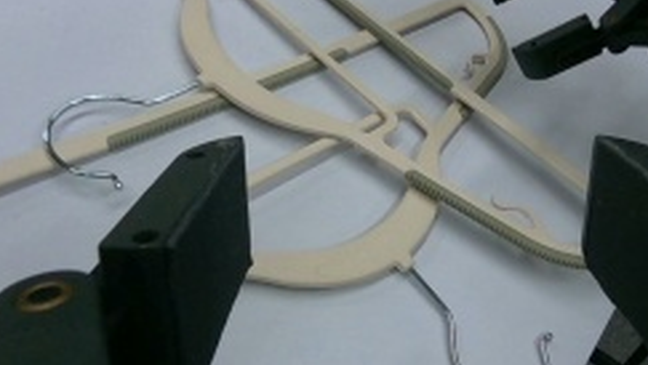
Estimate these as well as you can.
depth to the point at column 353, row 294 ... 25.3 cm.
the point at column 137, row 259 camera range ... 7.1 cm.
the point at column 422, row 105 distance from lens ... 33.8 cm.
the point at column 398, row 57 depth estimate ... 35.8 cm.
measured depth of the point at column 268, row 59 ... 32.6 cm.
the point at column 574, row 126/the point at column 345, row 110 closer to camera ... The point at column 345, row 110.
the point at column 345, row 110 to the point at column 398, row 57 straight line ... 6.6 cm.
